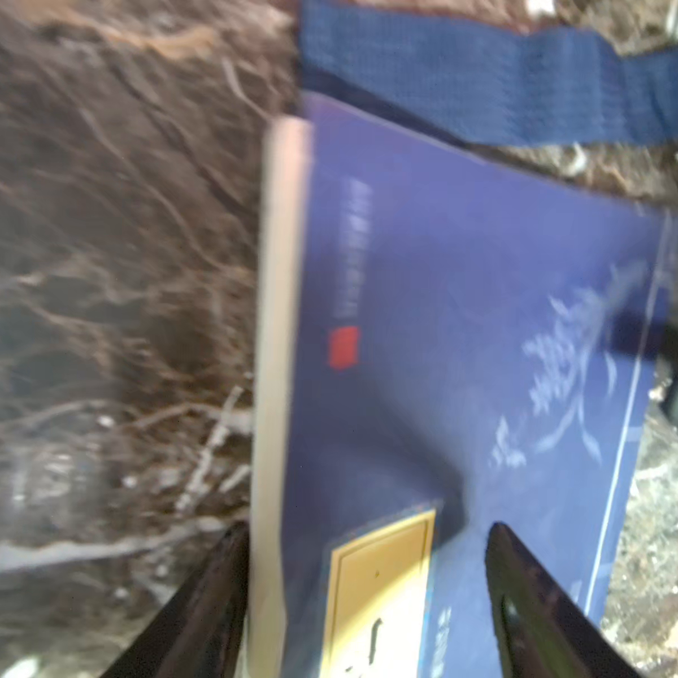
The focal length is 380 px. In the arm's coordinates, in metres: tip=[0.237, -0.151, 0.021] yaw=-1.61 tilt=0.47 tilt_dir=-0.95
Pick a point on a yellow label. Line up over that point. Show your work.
Yellow label: pixel (377, 596)
Where the gripper would land: (355, 536)
Gap right in the image ≈ 0.006 m
Gap up in the image ≈ -0.019 m
Image right, in the arm's axes = (cos(yaw), sin(yaw)) = (cos(-1.61), sin(-1.61)) = (-0.039, -0.999)
Image up, in the arm's axes = (-sin(yaw), cos(yaw)) = (0.999, -0.039)
Move = gap right * image right + gap up * image up = 0.006 * (-0.039, -0.999) + (-0.019) * (0.999, -0.039) = (-0.019, -0.005) m
Goal = tip + move = (0.237, -0.151) + (-0.019, -0.005) = (0.218, -0.156) m
Distance to move = sqrt((-0.019)^2 + (-0.005)^2) = 0.01965 m
Lined up to begin with (within 0.02 m)? 0.01965 < 0.02, so yes
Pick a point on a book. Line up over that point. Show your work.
Book: pixel (463, 288)
Where the gripper would land: (355, 536)
Gap right in the image ≈ 0.032 m
Gap up in the image ≈ 0.059 m
Image right, in the arm's axes = (cos(yaw), sin(yaw)) = (cos(-1.61), sin(-1.61)) = (-0.039, -0.999)
Image up, in the arm's axes = (-sin(yaw), cos(yaw)) = (0.999, -0.039)
Move = gap right * image right + gap up * image up = 0.032 * (-0.039, -0.999) + 0.059 * (0.999, -0.039) = (0.058, -0.034) m
Goal = tip + move = (0.237, -0.151) + (0.058, -0.034) = (0.295, -0.185) m
Distance to move = sqrt(0.058^2 + (-0.034)^2) = 0.067 m
Lined up to begin with (within 0.02 m)? 0.067 >= 0.02, so no
